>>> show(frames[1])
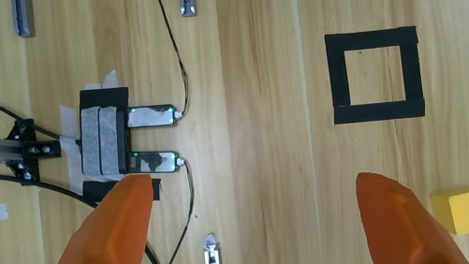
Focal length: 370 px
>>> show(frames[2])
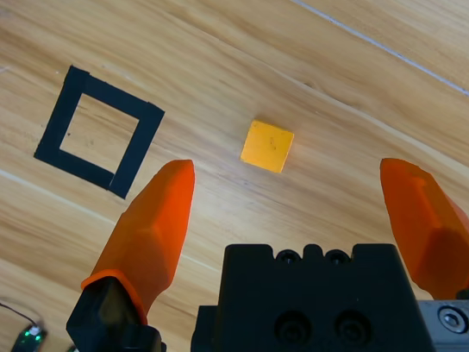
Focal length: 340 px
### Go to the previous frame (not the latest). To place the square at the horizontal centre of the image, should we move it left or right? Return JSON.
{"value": "left"}

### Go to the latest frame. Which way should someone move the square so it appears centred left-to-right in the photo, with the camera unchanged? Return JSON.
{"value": "right"}

